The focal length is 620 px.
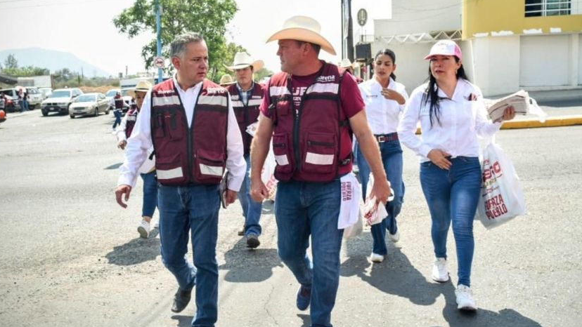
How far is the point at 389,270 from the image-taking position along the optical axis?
5.64 meters

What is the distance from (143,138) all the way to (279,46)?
46.0 inches

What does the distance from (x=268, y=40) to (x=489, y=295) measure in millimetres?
2650

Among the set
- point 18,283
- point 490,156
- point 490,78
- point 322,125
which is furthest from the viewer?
point 490,78

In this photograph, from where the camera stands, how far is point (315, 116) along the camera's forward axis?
12.7 feet

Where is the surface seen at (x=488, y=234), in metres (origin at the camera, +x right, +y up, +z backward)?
(2.11, -0.76, -6.60)

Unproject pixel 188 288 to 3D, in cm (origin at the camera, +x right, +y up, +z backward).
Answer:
(-77, -94, -465)

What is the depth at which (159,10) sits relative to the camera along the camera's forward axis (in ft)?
118

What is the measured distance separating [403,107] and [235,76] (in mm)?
2145

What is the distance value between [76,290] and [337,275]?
2.69m

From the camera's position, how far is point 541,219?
7.03 m

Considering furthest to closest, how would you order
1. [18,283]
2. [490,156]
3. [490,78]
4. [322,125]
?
[490,78], [18,283], [490,156], [322,125]

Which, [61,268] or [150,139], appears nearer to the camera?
[150,139]

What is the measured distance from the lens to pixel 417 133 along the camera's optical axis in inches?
651

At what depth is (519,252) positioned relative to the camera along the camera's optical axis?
19.3ft

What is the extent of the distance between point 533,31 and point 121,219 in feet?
98.0

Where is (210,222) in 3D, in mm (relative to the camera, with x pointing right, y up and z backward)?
(-544, -402, -4179)

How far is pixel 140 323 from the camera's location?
4595 mm

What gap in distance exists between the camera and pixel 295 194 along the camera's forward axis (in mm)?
4017

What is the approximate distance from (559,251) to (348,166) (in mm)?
2932

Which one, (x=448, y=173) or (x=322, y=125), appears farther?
(x=448, y=173)

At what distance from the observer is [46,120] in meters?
37.3

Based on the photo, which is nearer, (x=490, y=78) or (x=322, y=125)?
(x=322, y=125)
